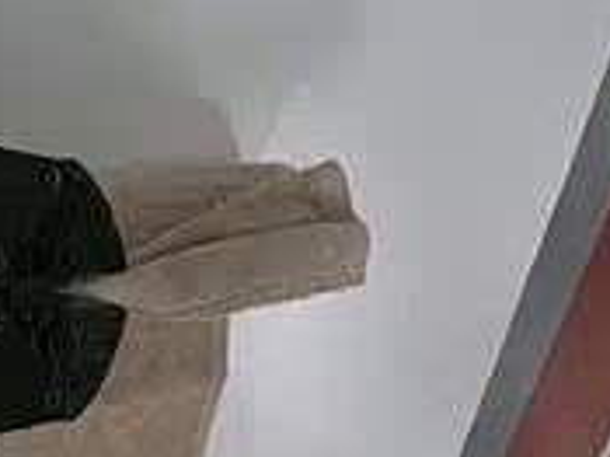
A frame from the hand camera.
Give me the range from the camera to the spot at column 228, row 402. (in centimeters) Just the number.
37.4

depth of the spot at column 311, row 368
(in centimeters) Just the number.
39.9

Could you estimate how far the spot at column 580, row 437 is from the camera in centimeters? Just the number.
300.2

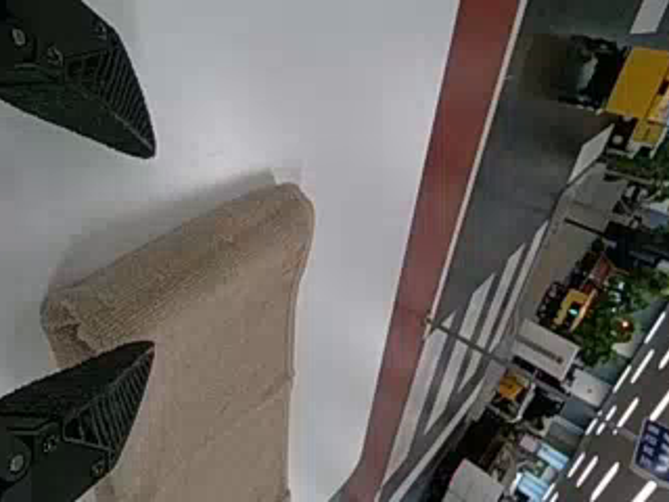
Give me the range from the camera to the spot at column 162, row 208. (in centimeters) Just the number.
25.9

depth of the spot at column 607, row 162
(in centimeters) Just the number.
770.2

Could you estimate how far the spot at column 657, row 364 is from the camera in centimeters? Just the number.
1033.9

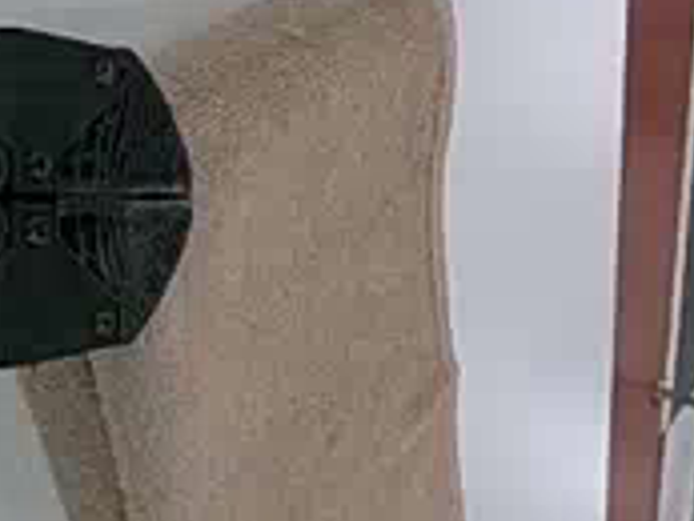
Give me the range from the camera to the spot at column 202, row 462. (in centimeters) Just the number.
29.0

depth of the spot at column 126, row 482
(in centimeters) Just the number.
28.0

Could you estimate how far the spot at column 363, row 430 is from the camera in centimeters? Just the number.
35.5

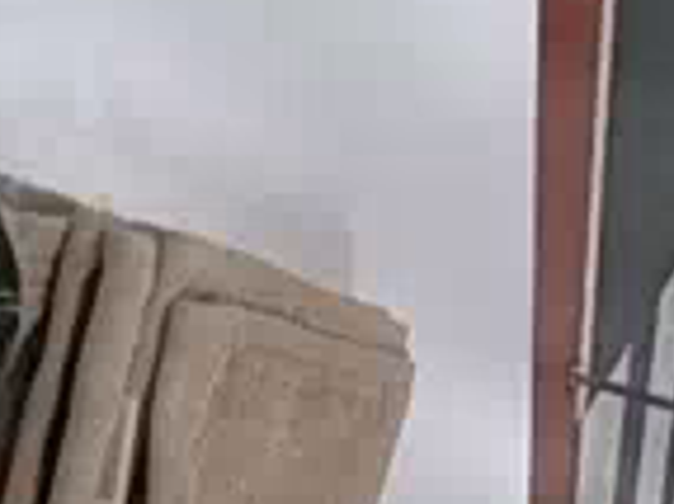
Give me the range from the camera to the spot at column 643, row 209. (in centimeters) Just the number.
411.1

depth of the spot at column 426, row 82
(in centimeters) Just the number.
41.5

Could you estimate how far the spot at column 351, row 237 is from the camera in centimeters? Just the number.
39.5

